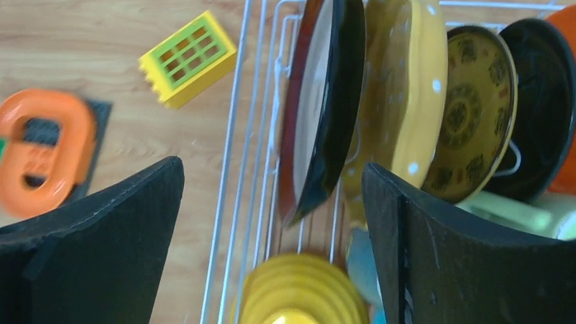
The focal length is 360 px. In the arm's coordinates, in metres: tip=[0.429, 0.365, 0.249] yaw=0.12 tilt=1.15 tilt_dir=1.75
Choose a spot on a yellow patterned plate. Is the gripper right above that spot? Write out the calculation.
Yellow patterned plate: pixel (481, 93)
Where the gripper would land: (293, 185)
Gap right in the image ≈ 0.137 m
Gap up in the image ≈ 0.070 m
Image right, in the arm's axes = (cos(yaw), sin(yaw)) = (cos(0.12), sin(0.12)) = (0.993, 0.120)
Image up, in the arm's axes = (-sin(yaw), cos(yaw)) = (-0.120, 0.993)
Move = gap right · image right + gap up · image up = 0.137 · (0.993, 0.120) + 0.070 · (-0.120, 0.993) = (0.128, 0.086) m
Goal = tip + move = (0.429, 0.365) + (0.128, 0.086) = (0.557, 0.451) m
Distance to move = √(0.128² + 0.086²) = 0.154 m
Lined up (within 0.02 m)? 0.154 ≥ 0.02, so no
